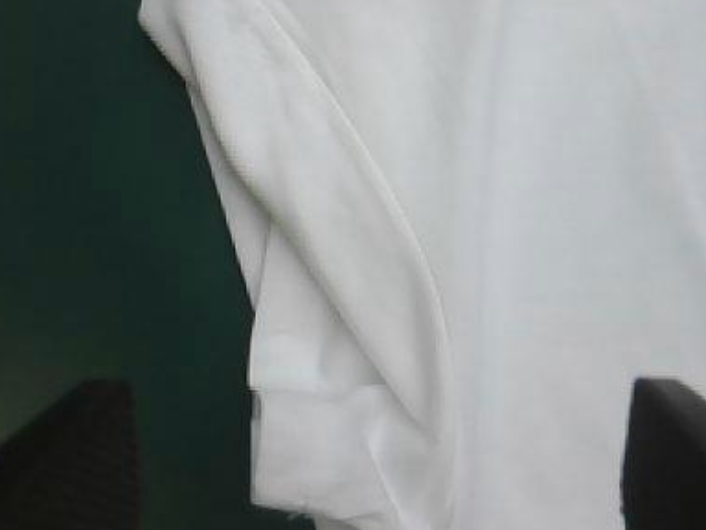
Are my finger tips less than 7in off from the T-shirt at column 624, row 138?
Nope
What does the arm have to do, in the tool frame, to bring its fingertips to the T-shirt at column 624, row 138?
Right: 3.5in / down: 0.9in / forward: 8.3in
